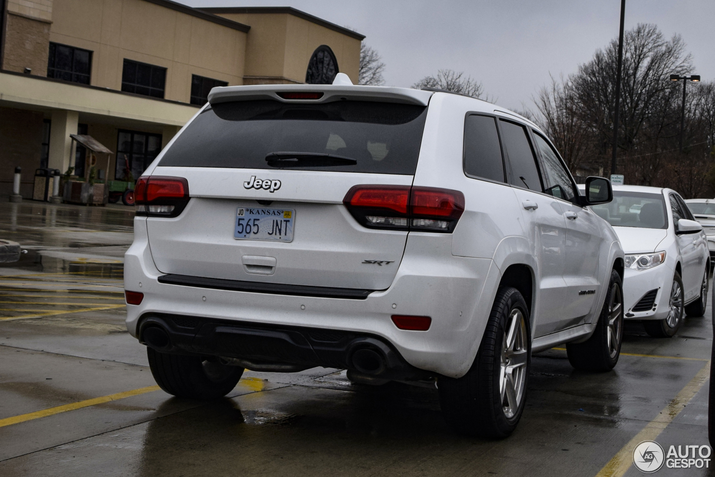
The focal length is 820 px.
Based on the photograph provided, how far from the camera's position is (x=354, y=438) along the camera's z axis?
4.48 metres

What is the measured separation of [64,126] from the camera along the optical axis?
33.9m

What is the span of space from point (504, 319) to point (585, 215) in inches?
87.1

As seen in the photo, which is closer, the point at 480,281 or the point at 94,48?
the point at 480,281

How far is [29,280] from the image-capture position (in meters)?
10.6

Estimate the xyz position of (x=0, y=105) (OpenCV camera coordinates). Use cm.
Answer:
(-1468, -547, 3394)

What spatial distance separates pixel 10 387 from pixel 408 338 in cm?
270

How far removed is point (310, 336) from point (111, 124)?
38.2 metres

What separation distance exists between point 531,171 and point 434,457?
2.14 m

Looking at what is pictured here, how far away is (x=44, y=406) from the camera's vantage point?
4.75 metres

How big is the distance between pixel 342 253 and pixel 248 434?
122 cm

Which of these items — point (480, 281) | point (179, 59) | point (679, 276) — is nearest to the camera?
point (480, 281)

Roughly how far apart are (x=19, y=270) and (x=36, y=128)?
26.5 m

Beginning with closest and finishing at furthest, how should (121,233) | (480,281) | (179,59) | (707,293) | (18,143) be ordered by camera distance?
(480,281) < (707,293) < (121,233) < (18,143) < (179,59)

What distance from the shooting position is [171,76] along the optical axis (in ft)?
136

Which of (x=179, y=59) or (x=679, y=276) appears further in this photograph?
(x=179, y=59)

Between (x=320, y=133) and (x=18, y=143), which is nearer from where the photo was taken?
(x=320, y=133)

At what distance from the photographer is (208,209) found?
432 cm

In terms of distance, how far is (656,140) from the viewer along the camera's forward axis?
59.6m

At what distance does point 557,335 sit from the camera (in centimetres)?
561

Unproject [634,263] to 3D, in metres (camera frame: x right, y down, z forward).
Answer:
(2.95, 0.27, 8.78)

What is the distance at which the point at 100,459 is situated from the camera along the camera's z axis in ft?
12.9

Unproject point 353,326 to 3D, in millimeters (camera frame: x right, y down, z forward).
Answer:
(-17, 419, 3916)
